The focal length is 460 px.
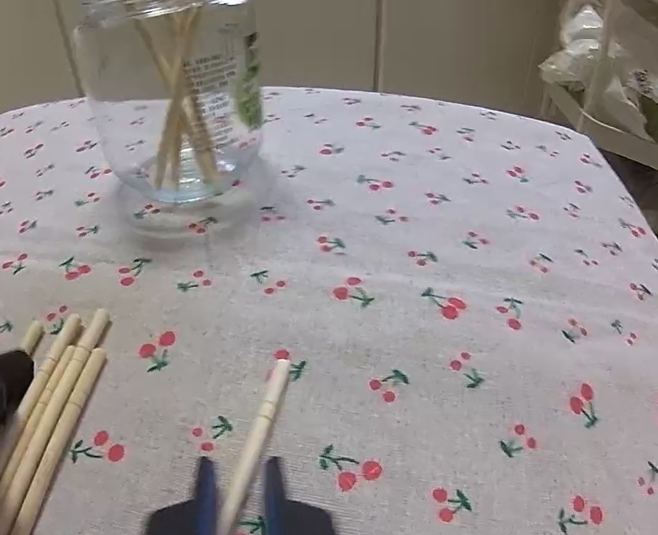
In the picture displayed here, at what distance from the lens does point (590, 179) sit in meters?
0.278

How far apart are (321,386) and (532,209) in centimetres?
16.8

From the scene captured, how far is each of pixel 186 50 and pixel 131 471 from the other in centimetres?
16.5

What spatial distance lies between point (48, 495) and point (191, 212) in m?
0.149

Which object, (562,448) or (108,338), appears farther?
(108,338)

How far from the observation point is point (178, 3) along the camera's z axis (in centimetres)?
15.9

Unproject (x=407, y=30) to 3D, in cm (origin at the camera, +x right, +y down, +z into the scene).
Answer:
(18.0, -49.4, 84.2)

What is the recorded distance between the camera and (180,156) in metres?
0.204

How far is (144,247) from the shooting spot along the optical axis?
19.8cm

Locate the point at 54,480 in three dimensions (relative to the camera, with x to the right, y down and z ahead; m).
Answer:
(-0.088, 0.066, 0.114)

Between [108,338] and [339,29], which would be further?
[339,29]

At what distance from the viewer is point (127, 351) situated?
6.08 inches

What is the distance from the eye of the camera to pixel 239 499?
11.7 centimetres

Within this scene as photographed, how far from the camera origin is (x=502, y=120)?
1.057 ft

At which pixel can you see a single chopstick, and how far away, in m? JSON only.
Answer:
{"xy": [260, 429], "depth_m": 0.135}

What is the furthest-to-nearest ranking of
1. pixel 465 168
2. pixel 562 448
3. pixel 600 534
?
pixel 465 168 → pixel 562 448 → pixel 600 534

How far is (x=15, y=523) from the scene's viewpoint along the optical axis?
0.099m

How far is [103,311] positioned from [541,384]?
17.5cm
